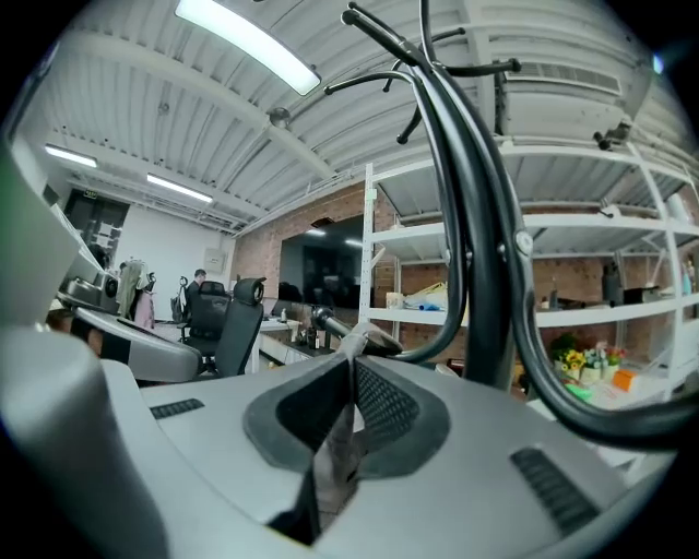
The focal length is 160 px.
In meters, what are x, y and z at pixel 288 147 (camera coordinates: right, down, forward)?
(-0.706, -1.473, 1.544)

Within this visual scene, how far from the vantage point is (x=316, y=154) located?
1.82 metres

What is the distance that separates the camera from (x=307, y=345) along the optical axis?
1.39 metres

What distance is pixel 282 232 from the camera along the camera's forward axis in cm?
265.7

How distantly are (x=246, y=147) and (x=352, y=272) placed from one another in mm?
1861

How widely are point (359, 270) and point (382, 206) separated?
0.89 meters

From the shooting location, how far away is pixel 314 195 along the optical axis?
219.8 centimetres

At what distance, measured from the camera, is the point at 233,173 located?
208.7 cm

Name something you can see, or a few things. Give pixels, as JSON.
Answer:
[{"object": "grey fabric", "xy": [366, 342]}]

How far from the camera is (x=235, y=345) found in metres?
0.73

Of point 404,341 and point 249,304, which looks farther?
point 404,341

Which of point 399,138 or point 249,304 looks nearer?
point 399,138

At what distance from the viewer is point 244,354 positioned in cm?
65.9

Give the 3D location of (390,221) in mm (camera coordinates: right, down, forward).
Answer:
(400, -551, 1574)

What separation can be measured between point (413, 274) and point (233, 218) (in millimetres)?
4180

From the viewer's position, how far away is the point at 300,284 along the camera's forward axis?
60.21 inches

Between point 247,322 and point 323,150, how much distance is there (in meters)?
2.12

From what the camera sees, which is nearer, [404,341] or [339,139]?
[404,341]
